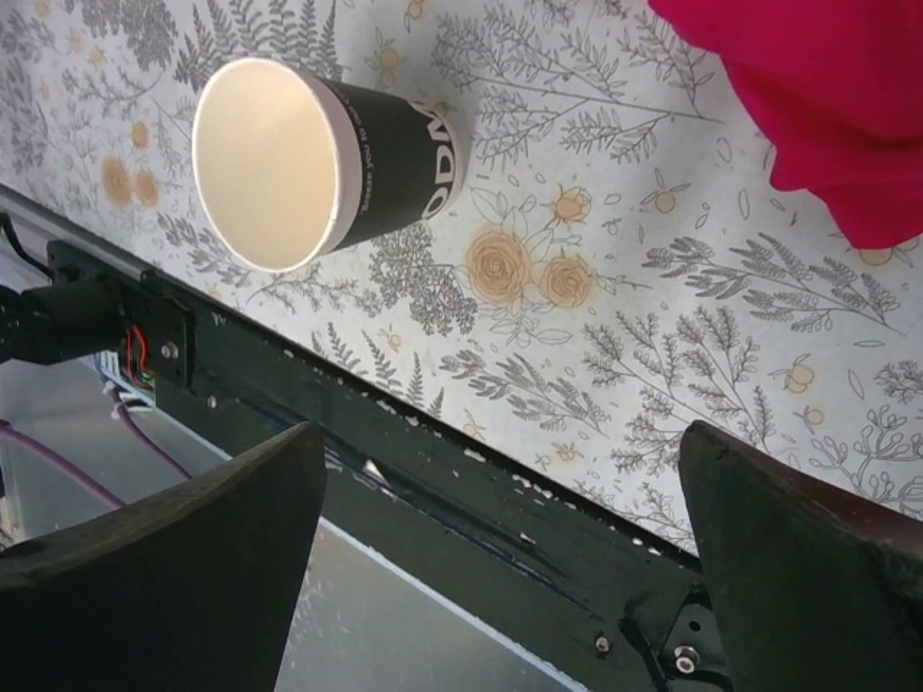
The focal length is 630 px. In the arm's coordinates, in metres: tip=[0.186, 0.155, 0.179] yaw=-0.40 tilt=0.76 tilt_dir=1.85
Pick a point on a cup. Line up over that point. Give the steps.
Cup: pixel (374, 173)
Where the gripper would land: (695, 293)
Offset right in the image ≈ -0.114 m
Offset up in the image ≈ 0.056 m
Image right, in the arm's axes = (cos(yaw), sin(yaw)) = (cos(-0.40), sin(-0.40)) = (0.921, -0.389)
Image up, in the arm's axes = (-sin(yaw), cos(yaw)) = (0.389, 0.921)
Move = offset right * image right + offset up * image up = -0.114 * (0.921, -0.389) + 0.056 * (0.389, 0.921) = (-0.083, 0.096) m
Goal = tip + move = (0.186, 0.155) + (-0.083, 0.096) = (0.103, 0.251) m
Length of the move = sqrt((-0.083)^2 + 0.096^2) = 0.127 m
Already lined up (within 0.02 m)? 0.127 >= 0.02, so no
